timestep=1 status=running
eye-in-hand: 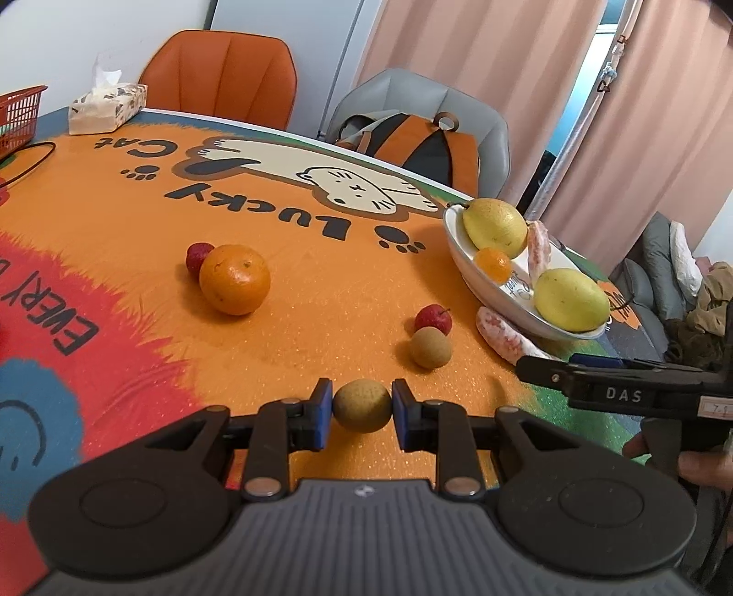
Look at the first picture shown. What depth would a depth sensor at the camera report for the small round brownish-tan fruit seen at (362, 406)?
The camera is 13.7 cm from the small round brownish-tan fruit seen at (362, 406).
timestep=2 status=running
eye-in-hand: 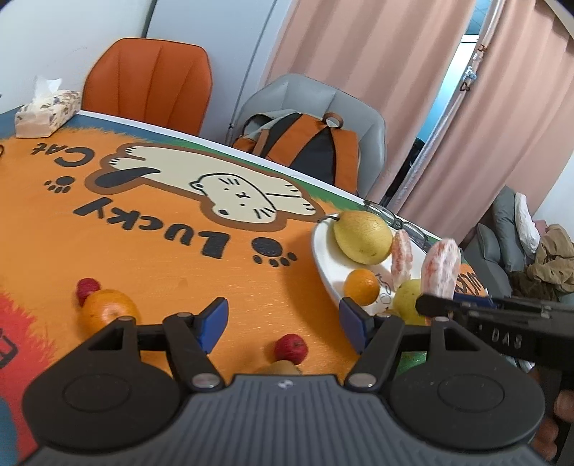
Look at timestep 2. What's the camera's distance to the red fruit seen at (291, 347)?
Roughly 19.2 cm.
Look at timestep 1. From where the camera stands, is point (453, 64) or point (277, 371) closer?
Looks like point (277, 371).
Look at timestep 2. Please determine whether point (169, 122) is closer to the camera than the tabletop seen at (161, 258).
Nope.
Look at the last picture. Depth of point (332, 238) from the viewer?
Point (332, 238) sits about 31.8 cm away.
